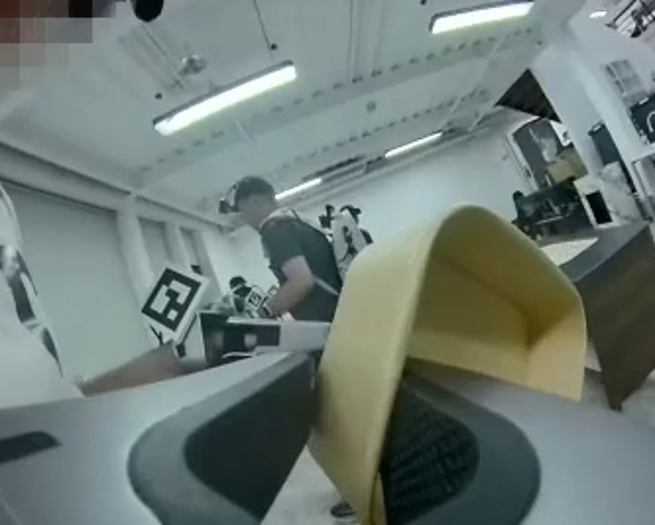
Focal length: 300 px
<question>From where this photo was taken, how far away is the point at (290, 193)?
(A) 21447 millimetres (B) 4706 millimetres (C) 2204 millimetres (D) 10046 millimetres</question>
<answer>B</answer>
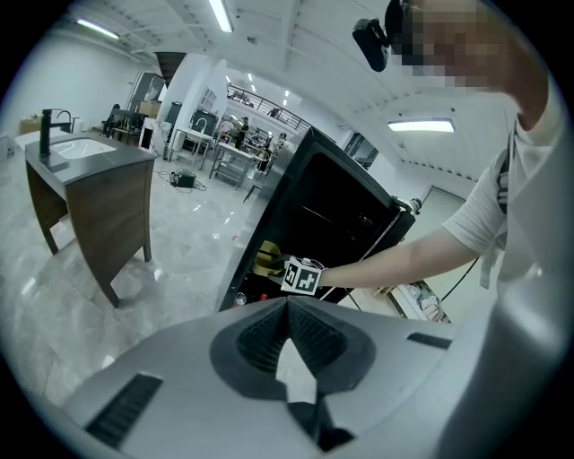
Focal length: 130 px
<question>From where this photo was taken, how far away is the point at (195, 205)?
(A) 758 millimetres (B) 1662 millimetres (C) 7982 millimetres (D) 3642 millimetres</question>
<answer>B</answer>
